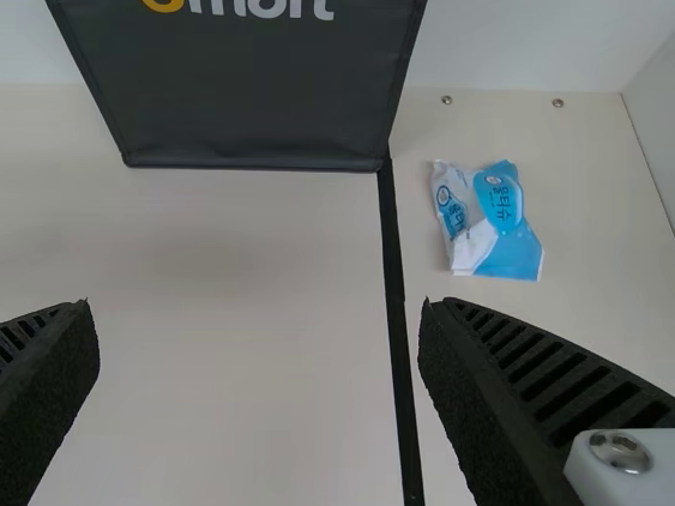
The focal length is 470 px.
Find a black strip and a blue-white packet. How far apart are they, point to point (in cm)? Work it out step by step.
Black strip: pixel (396, 337), depth: about 45.6 cm
Blue-white packet: pixel (489, 240), depth: about 45.0 cm
Offset across the image: about 12.9 cm
Depth offset = 45.6 - 45.0 = 0.6 cm
Total distance = sqrt(offset across the image^2 + depth offset^2) = sqrt(12.9^2 + 0.6^2) = 12.9 cm
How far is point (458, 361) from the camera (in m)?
0.091
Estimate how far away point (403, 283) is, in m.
0.481
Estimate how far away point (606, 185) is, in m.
0.536
